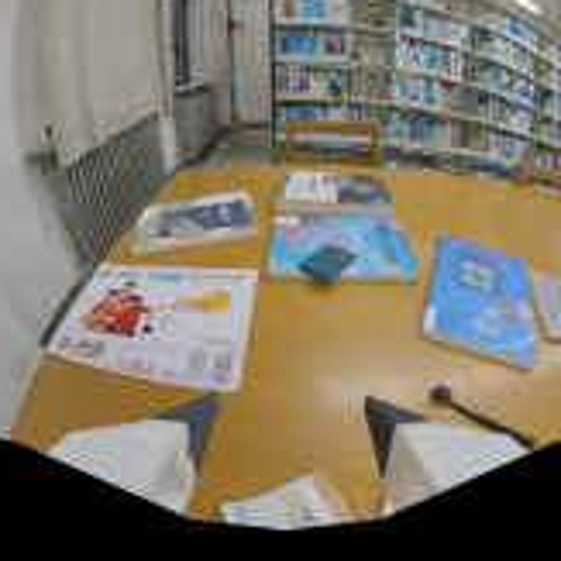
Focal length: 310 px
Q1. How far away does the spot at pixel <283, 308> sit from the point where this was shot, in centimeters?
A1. 43.2 cm.

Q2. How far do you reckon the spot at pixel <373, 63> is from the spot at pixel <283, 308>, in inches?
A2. 88.8 in.

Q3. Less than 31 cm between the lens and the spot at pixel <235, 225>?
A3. No.

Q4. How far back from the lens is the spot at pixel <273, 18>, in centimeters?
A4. 158.4 cm.

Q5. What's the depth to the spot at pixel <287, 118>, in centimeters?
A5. 212.2 cm.

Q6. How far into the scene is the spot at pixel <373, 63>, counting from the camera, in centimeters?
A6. 176.4 cm.

